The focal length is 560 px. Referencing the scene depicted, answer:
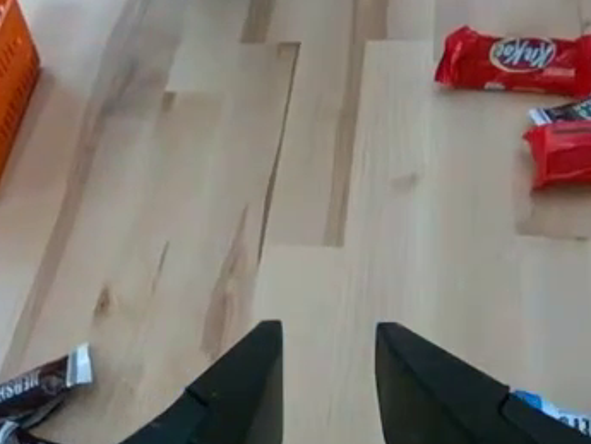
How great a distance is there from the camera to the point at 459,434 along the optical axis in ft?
0.220

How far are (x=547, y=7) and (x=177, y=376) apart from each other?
323mm

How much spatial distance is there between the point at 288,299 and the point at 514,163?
145 millimetres

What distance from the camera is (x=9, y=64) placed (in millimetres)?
362

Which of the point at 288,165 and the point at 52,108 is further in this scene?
the point at 52,108

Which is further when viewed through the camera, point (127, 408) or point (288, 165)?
point (288, 165)

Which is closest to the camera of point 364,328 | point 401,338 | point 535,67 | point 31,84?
point 401,338

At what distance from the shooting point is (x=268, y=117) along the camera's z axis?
353mm

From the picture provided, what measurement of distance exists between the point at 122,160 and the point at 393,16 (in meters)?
0.205

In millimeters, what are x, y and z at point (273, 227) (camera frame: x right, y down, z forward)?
(-13, 3, 311)

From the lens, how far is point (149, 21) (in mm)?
419

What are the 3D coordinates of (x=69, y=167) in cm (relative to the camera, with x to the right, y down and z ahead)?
(-14.6, -3.5, 35.6)

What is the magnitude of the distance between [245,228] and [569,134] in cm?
17.8

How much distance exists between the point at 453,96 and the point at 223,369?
296mm

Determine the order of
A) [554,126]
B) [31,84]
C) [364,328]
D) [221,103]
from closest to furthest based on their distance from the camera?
[364,328] < [554,126] < [221,103] < [31,84]

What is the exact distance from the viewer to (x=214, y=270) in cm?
30.2

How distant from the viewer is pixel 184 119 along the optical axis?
363mm

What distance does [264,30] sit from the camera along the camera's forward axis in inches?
15.59

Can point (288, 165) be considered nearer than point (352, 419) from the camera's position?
No

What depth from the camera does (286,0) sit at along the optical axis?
0.407 meters

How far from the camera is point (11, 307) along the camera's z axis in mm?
308

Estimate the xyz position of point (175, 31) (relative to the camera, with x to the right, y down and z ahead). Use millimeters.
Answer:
(-88, -138, 409)
